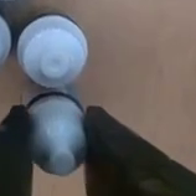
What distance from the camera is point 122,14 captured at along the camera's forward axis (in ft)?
0.431

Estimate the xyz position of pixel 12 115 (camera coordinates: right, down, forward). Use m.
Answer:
(-0.021, 0.004, 0.097)

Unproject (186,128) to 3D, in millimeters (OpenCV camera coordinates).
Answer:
(29, 10, 146)

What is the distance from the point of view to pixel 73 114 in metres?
0.101

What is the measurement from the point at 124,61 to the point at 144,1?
0.020 m

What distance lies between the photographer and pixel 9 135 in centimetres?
8.4

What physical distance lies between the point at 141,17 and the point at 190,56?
21mm

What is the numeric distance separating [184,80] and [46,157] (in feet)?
0.210

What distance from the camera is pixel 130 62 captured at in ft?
0.447

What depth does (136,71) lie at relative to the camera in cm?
13.7

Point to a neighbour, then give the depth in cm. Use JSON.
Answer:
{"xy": [52, 50], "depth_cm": 9.0}

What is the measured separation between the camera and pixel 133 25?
0.133 m

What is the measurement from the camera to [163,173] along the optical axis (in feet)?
0.239

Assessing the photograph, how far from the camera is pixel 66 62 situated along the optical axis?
0.092 metres
